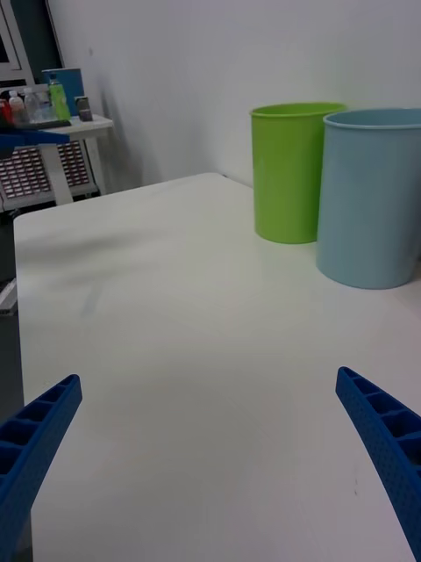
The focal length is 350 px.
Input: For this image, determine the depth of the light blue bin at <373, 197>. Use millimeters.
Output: around 435 mm
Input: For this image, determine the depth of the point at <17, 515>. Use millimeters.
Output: around 88 mm
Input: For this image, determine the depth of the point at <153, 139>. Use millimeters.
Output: around 1559 mm
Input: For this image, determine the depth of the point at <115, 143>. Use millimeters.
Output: around 2257 mm
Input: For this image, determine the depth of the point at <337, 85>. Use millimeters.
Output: around 606 mm
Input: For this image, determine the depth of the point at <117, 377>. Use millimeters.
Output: around 394 mm
